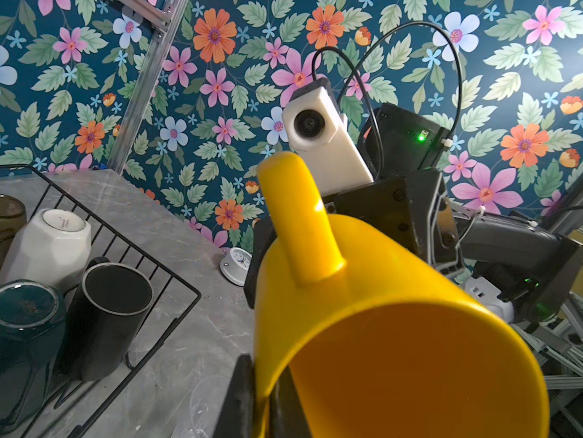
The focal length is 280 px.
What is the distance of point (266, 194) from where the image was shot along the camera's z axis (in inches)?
3.26

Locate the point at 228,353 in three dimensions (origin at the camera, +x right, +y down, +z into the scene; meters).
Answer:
(-0.113, 0.220, 0.494)

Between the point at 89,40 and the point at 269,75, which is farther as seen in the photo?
the point at 269,75

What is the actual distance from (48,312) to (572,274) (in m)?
0.59

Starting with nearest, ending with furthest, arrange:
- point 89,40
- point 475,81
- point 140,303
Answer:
point 140,303
point 89,40
point 475,81

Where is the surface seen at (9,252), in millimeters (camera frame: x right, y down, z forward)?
(-323, 35, 293)

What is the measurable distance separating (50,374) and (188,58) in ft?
2.36

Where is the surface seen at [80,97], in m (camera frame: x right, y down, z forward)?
(-0.485, -0.261, 0.594)

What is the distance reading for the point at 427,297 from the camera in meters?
0.07

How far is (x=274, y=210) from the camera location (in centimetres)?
8.2

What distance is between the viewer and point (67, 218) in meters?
0.32

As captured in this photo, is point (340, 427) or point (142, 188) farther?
point (142, 188)

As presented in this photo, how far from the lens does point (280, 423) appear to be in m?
0.07

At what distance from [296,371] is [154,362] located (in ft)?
1.20

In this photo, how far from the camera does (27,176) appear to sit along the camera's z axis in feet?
1.79

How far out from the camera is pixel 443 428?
0.11m

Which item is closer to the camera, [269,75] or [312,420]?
[312,420]

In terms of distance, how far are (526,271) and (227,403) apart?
0.48 m

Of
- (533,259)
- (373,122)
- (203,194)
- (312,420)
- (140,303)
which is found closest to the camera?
(312,420)

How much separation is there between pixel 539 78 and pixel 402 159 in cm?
59.3

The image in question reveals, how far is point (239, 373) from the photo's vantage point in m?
0.08

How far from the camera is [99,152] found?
0.73m

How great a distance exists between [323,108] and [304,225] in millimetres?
135
